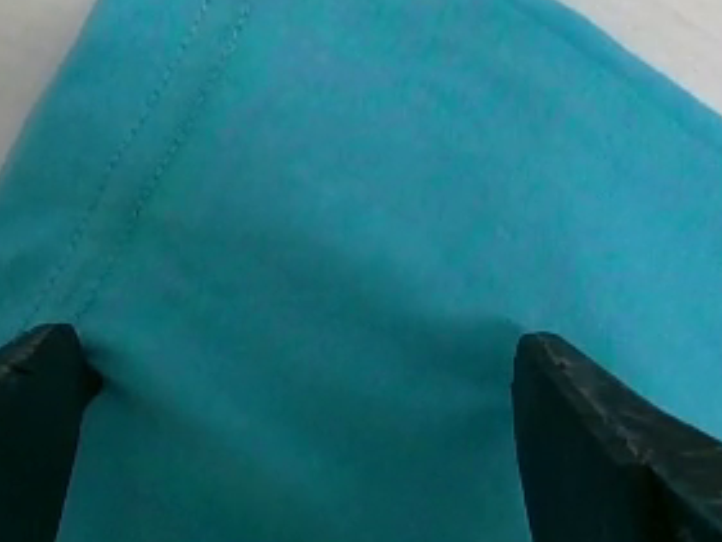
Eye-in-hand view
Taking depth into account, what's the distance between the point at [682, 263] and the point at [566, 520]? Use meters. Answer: 0.057 m
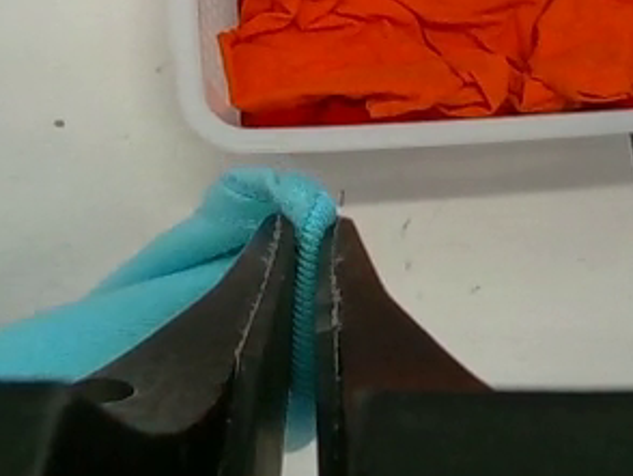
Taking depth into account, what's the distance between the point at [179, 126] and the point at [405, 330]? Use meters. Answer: 0.478 m
